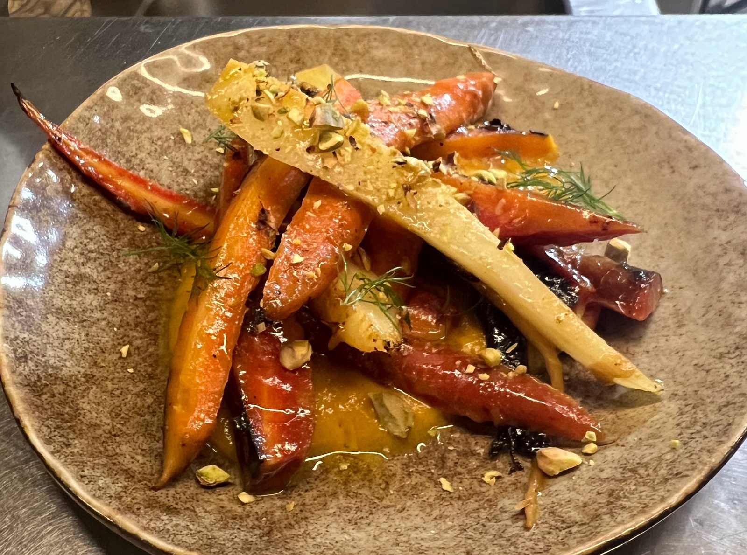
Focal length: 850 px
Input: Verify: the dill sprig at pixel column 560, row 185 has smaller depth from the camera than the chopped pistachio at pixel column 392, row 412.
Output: No.
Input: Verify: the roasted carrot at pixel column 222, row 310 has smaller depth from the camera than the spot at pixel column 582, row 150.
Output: Yes.
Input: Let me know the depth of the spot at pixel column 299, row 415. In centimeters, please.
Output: 26
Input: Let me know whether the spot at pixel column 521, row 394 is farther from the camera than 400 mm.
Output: No.
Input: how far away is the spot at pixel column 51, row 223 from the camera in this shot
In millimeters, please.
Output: 283
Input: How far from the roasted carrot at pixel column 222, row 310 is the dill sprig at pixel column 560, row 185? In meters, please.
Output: 0.14
